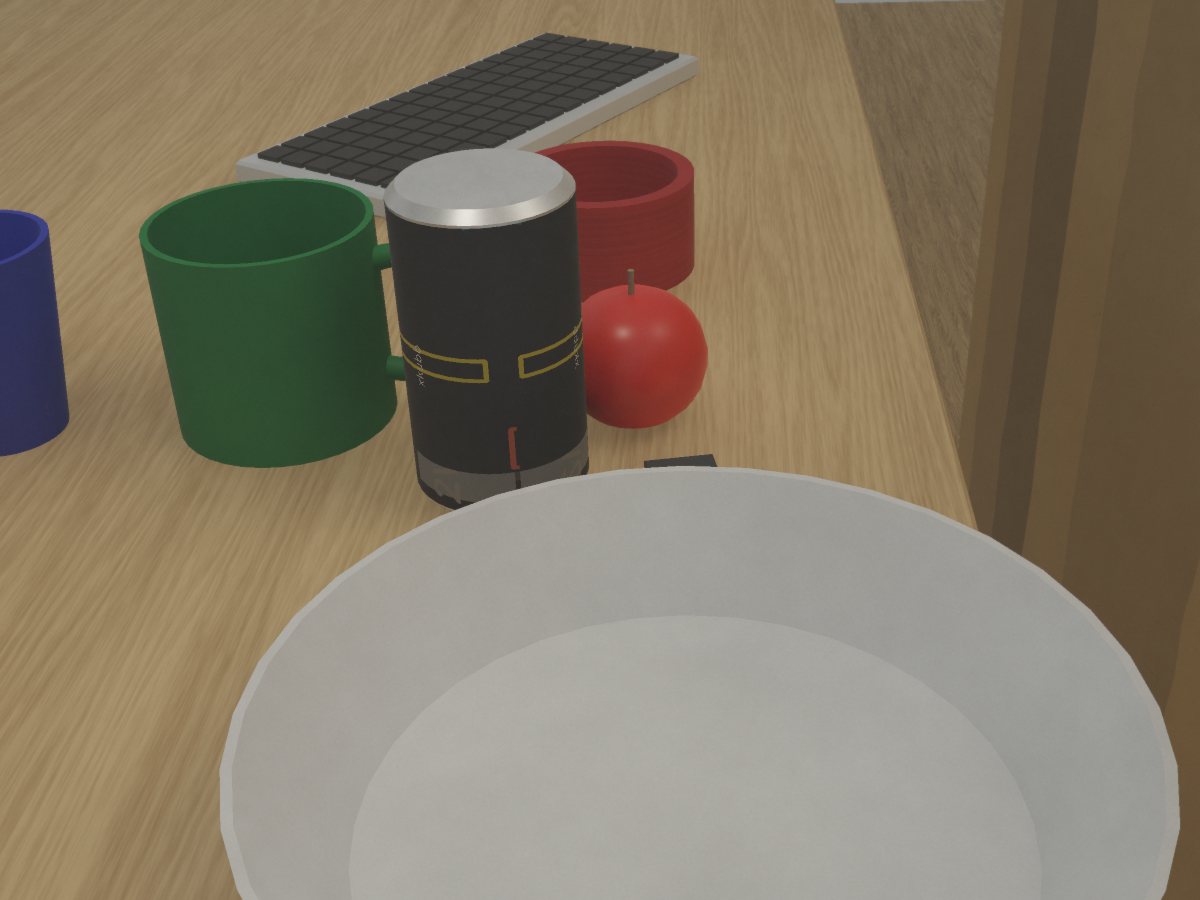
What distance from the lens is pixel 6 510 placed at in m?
0.56

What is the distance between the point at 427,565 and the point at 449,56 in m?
0.68

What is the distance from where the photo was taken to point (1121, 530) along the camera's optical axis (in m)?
1.05

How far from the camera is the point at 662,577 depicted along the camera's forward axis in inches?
18.84

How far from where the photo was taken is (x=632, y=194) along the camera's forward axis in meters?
0.75

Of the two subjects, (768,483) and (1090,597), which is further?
(1090,597)

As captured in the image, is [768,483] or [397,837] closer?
[397,837]

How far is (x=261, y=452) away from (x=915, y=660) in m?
0.27

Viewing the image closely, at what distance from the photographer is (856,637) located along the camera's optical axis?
1.514ft

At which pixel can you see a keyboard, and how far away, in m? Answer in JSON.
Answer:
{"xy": [478, 112], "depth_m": 0.890}

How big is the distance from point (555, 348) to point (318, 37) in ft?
2.27

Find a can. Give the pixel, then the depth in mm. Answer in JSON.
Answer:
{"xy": [489, 321], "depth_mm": 491}

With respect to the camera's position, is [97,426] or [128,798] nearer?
[128,798]

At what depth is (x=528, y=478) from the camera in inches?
20.72

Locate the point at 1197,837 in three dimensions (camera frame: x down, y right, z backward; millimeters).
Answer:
(235, 362, -884)

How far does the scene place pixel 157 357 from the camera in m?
0.66

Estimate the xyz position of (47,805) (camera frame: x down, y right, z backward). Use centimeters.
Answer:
(10.3, -15.9, -42.1)

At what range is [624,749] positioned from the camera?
1.397ft

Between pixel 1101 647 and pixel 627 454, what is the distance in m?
0.22
